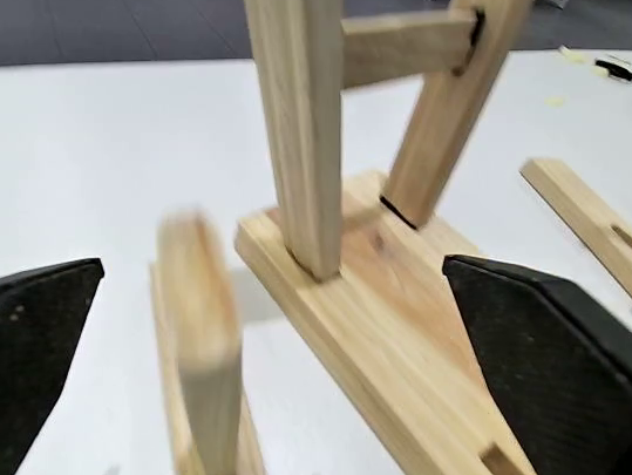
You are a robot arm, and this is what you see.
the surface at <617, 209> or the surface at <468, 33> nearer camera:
the surface at <468, 33>
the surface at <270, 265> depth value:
22.4 cm
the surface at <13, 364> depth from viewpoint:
6.2 cm
